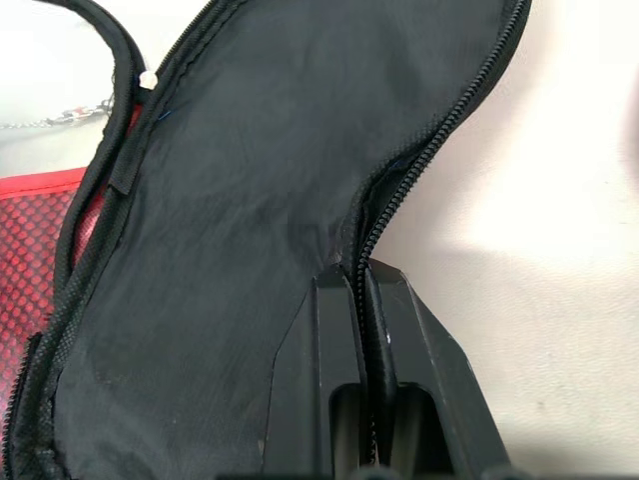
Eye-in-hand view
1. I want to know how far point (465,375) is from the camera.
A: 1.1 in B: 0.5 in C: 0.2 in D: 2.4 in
D
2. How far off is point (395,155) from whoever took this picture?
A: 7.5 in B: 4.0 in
B
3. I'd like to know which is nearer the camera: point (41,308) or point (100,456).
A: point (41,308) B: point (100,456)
B
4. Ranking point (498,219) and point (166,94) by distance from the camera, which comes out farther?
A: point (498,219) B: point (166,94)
B
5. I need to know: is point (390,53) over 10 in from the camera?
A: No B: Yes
A
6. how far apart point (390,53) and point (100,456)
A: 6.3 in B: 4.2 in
A
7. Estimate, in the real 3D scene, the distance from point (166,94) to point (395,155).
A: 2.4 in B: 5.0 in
B
